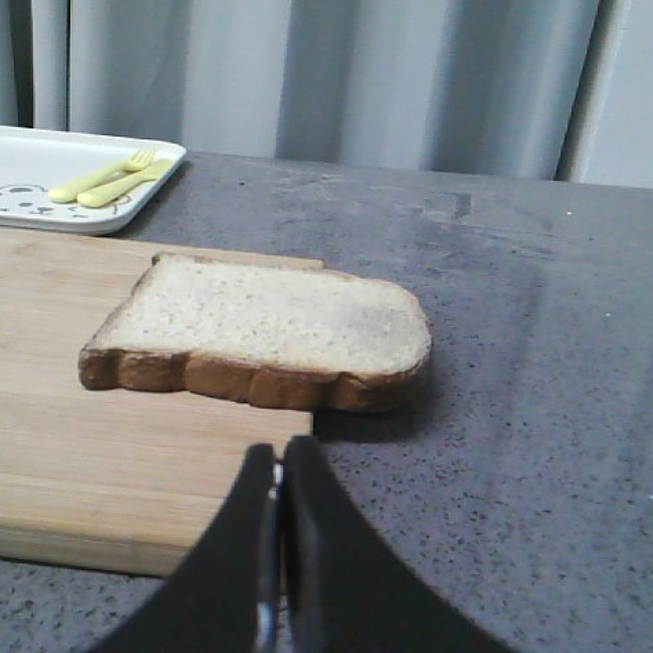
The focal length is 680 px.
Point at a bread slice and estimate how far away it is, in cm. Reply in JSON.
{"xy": [262, 336], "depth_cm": 28.0}
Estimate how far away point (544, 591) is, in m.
0.211
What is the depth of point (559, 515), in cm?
24.2
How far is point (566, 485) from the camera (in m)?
0.259
